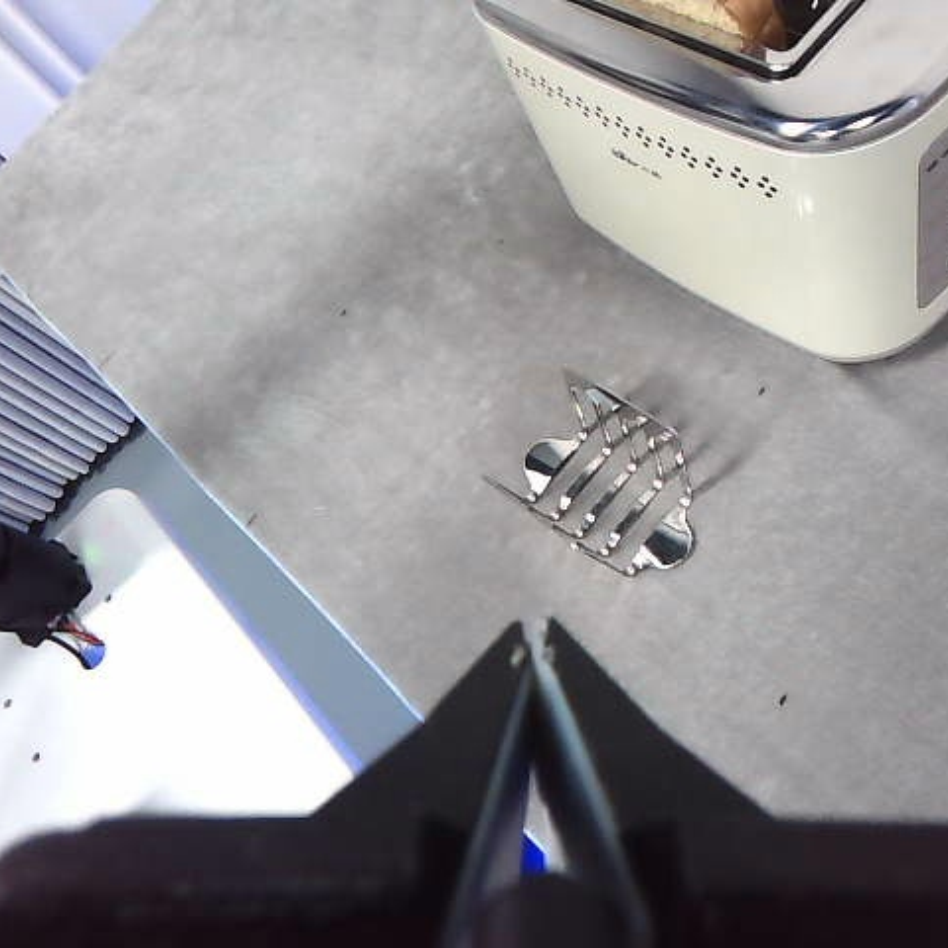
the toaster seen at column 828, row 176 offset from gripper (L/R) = Right 10.9 cm.
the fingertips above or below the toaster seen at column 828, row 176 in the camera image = Below.
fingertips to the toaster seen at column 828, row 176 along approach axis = 24.5 cm.
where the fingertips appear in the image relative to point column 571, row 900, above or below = Above.
